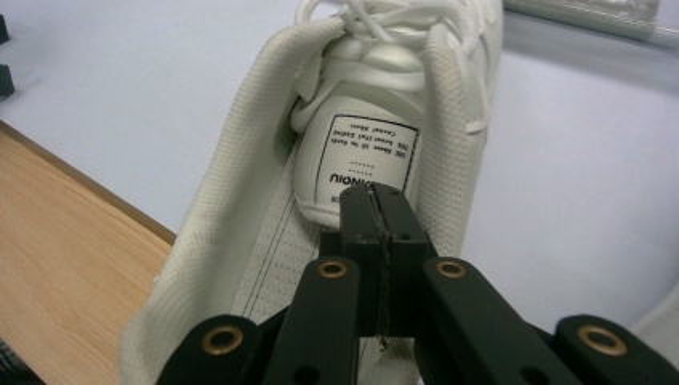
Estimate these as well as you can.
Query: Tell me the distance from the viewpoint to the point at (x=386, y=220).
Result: Approx. 8.6 centimeters
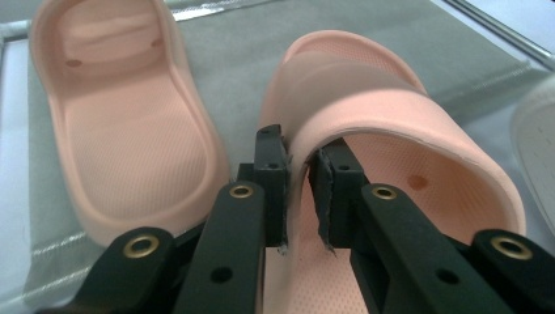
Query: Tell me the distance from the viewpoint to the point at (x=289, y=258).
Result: Approx. 9.8 centimeters
